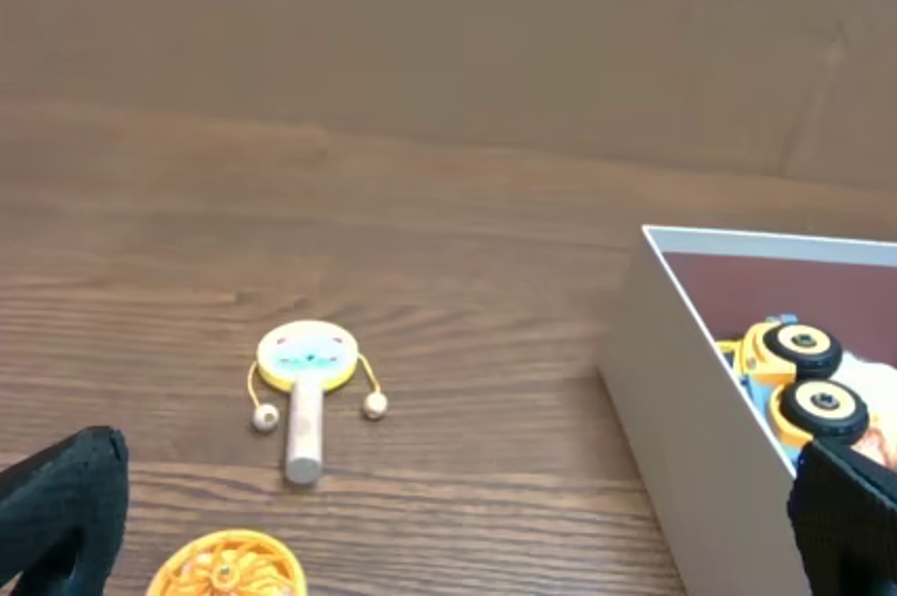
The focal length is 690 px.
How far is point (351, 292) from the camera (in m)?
0.409
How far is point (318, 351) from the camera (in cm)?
34.2
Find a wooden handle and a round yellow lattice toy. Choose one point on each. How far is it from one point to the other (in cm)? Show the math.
Wooden handle: at (305, 395), depth ≈ 31.2 cm
Round yellow lattice toy: at (236, 563), depth ≈ 22.8 cm
Difference across the image ≈ 3.5 cm
Depth difference = 31.2 - 22.8 = 8.4 cm
Total distance = √(difference across the image² + depth difference²) = √(3.5² + 8.4²) = 9.1 cm
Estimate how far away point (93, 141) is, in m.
0.528
